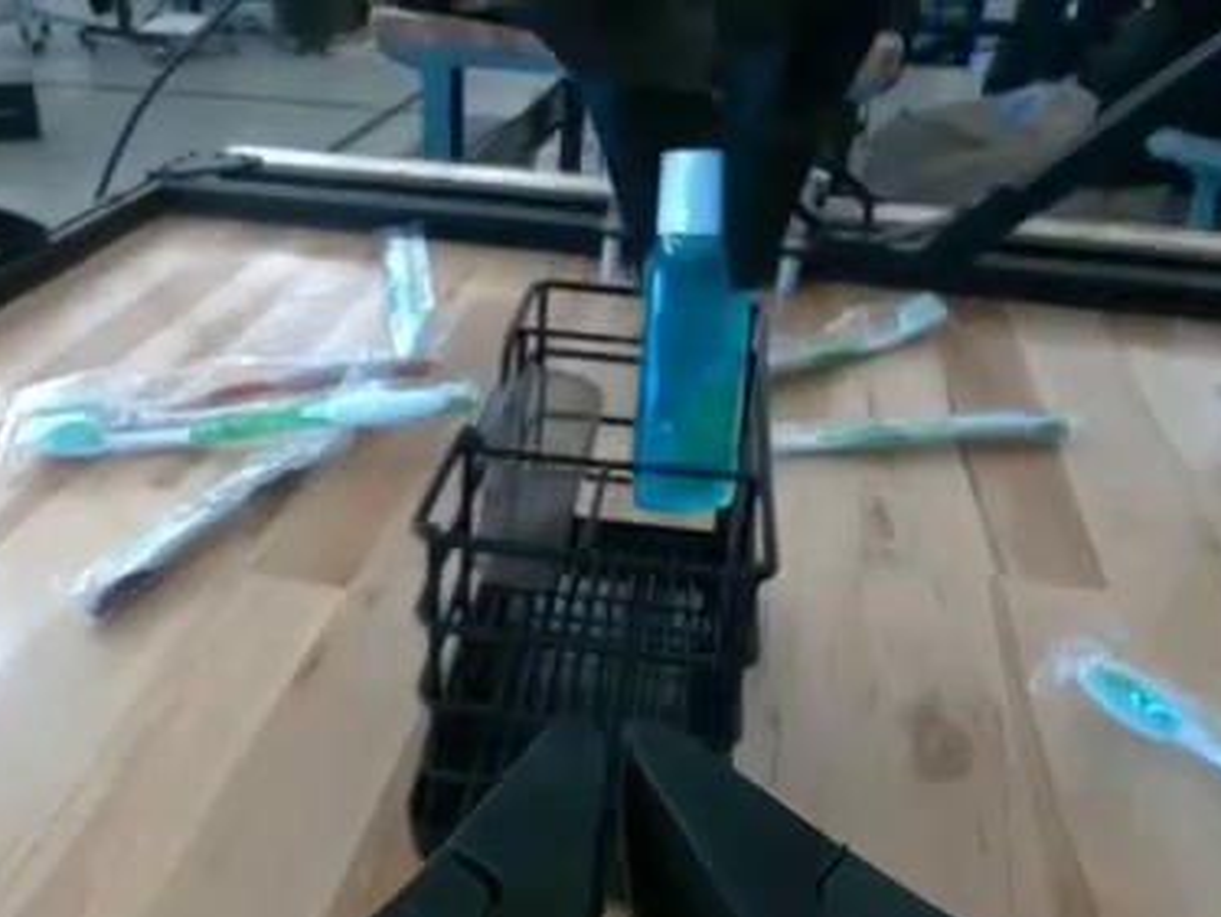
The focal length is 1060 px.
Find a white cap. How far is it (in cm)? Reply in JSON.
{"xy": [687, 207], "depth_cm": 25.5}
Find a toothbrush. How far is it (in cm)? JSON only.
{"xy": [1137, 699], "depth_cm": 31.3}
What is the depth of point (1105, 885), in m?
0.27
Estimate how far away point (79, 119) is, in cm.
405.2
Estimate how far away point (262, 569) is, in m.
0.38
